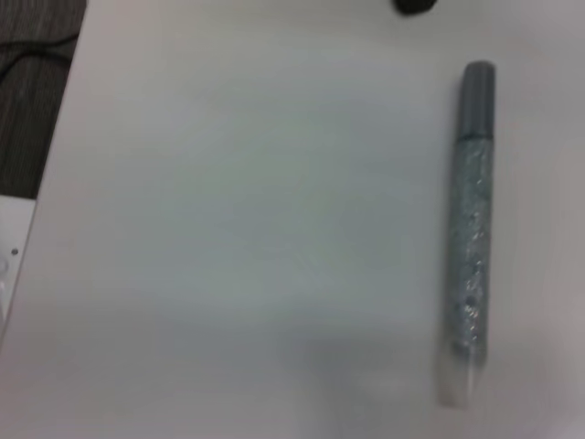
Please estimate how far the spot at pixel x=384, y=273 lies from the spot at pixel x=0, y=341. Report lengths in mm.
Approximately 135 millimetres.

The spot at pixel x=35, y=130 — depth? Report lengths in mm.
Approximately 1040 millimetres.

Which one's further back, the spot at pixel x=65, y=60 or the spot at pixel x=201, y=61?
The spot at pixel x=65, y=60.

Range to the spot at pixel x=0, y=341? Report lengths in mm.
Approximately 188 millimetres.

